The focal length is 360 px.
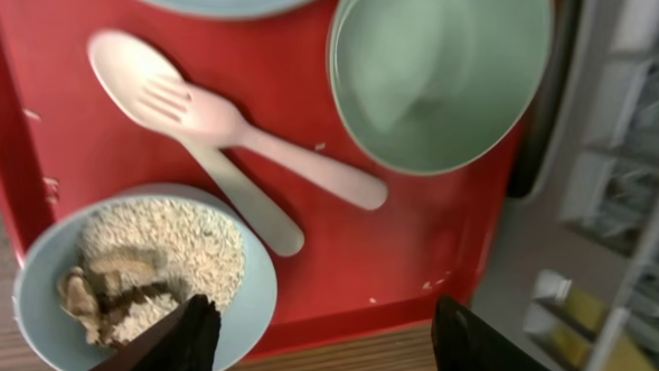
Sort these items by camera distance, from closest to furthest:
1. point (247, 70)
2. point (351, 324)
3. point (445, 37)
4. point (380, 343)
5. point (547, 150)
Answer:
point (247, 70)
point (445, 37)
point (547, 150)
point (351, 324)
point (380, 343)

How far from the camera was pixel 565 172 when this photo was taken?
9.01 inches

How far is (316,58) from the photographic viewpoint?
20.0 centimetres

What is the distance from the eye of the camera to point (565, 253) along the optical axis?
23.4 cm

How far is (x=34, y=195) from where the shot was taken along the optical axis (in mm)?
183

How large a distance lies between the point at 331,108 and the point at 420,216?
0.348ft

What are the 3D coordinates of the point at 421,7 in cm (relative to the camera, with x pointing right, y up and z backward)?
(5.2, 10.0, -20.4)

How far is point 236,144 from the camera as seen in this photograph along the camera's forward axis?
0.652 feet

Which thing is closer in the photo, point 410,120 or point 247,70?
point 247,70

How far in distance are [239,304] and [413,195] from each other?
0.441 ft

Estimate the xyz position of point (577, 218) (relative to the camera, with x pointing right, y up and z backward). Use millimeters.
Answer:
(156, -20, -228)

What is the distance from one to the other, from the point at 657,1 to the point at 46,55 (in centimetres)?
29.2

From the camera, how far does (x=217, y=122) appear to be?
0.187 metres

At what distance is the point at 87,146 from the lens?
183 mm

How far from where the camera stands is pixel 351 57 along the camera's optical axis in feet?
0.665

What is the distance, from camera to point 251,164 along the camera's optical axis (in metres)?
0.212

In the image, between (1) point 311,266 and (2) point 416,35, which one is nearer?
(2) point 416,35

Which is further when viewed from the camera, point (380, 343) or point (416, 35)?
point (380, 343)

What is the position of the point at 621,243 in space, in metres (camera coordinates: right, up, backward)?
(0.164, -0.033, -0.204)

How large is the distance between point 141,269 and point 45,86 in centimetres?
10.1

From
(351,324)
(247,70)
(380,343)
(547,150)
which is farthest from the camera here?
(380,343)

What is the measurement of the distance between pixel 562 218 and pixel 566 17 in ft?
0.401

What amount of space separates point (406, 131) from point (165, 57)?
0.138m
